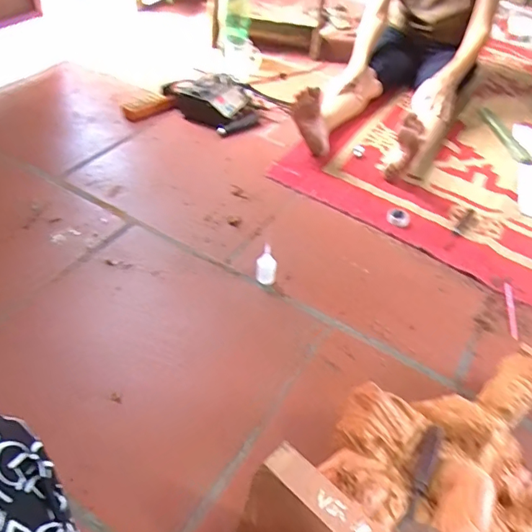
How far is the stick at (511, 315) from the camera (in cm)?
103.6
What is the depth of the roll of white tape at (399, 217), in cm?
119.9
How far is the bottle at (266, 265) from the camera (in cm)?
101.9
